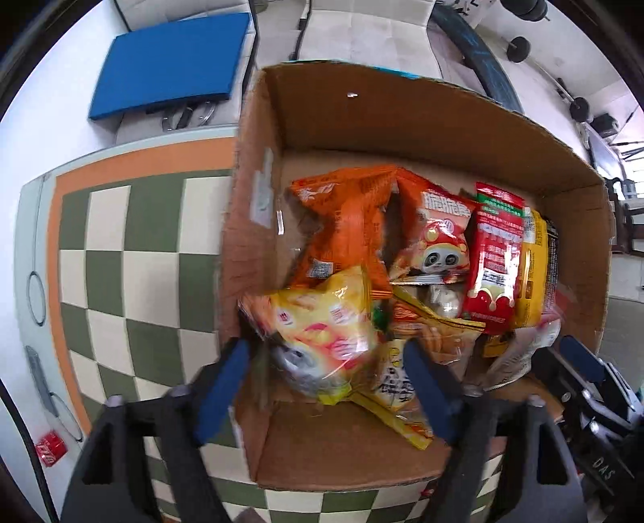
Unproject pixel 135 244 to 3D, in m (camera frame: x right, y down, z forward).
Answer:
(-0.195, -0.030, 0.200)

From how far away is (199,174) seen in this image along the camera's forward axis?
0.657ft

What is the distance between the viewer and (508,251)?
0.570 feet

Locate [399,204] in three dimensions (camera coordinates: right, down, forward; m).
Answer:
(0.065, -0.060, 0.201)

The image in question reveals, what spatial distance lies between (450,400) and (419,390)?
2.2 cm

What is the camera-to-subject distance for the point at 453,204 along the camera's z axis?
165 mm

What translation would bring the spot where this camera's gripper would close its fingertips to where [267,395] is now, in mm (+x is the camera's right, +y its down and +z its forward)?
(-43, 61, 43)

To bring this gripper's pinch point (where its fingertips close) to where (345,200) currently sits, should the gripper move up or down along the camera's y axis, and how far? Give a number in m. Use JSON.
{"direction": "up", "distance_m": 0.082}

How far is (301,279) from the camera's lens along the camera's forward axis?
0.17m

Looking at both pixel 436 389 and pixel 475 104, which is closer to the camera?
pixel 436 389

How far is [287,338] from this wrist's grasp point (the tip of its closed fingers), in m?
0.02

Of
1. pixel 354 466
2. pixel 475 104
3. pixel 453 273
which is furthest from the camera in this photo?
pixel 453 273

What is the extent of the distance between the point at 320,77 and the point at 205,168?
0.15 metres

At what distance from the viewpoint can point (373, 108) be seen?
12.7 centimetres

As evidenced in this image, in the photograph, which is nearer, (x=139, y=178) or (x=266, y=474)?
(x=266, y=474)

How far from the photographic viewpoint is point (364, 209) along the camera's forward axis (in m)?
0.16

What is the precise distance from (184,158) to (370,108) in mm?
181

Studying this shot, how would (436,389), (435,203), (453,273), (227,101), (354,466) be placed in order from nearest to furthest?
(436,389) → (354,466) → (435,203) → (453,273) → (227,101)

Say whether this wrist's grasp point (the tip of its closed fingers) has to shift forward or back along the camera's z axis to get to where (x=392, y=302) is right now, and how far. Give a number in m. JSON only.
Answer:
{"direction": "forward", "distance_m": 0.057}

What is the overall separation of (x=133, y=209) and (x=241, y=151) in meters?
0.19

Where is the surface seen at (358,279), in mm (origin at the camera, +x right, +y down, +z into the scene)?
(20, 3, 140)

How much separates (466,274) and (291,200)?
0.16 m

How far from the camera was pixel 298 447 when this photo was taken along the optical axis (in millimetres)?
151

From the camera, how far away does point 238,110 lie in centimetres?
46.5

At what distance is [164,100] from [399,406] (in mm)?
700

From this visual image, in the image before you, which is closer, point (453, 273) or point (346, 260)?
point (346, 260)

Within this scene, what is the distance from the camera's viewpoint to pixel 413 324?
168mm
